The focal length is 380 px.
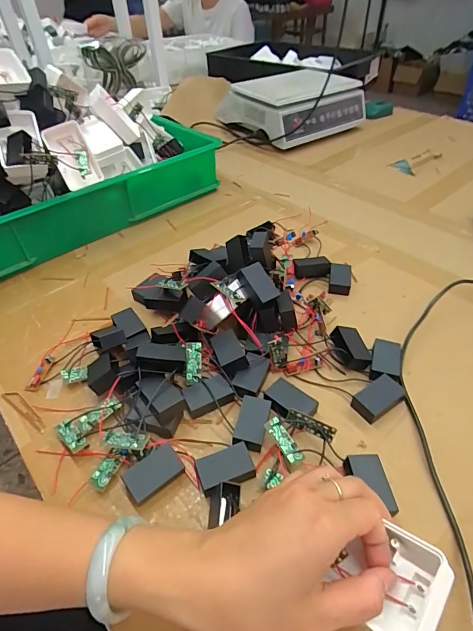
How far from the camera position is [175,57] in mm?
1400

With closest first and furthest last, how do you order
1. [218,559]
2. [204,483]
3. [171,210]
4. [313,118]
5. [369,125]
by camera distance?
[218,559] → [204,483] → [171,210] → [313,118] → [369,125]

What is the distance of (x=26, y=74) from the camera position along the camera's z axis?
50.8 centimetres

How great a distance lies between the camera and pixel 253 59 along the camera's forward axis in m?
1.369

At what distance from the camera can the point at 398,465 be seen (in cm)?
34.3

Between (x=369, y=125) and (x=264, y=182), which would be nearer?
(x=264, y=182)

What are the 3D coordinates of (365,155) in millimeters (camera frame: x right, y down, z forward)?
(301, -374, 881)

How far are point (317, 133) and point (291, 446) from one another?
824 millimetres

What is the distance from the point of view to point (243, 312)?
46.8 centimetres

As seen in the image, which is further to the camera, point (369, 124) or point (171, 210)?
point (369, 124)

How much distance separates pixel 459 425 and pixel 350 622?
0.780 ft

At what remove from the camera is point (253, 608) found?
0.654 feet

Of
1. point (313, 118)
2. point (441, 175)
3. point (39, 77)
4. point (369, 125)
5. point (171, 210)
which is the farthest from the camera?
point (369, 125)

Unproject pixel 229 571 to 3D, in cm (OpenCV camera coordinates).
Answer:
(-0.4, 14.1, 20.7)

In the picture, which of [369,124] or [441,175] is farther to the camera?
[369,124]

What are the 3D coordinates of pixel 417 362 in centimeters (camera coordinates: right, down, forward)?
(20.4, 5.3, 42.3)

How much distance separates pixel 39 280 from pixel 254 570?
505mm

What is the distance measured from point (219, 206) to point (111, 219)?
0.659 ft

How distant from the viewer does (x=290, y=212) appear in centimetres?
67.7

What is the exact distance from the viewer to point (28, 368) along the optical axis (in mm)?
442

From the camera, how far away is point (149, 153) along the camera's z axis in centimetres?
70.3

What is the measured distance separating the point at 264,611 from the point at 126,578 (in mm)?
79

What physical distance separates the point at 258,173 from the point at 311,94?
245 mm
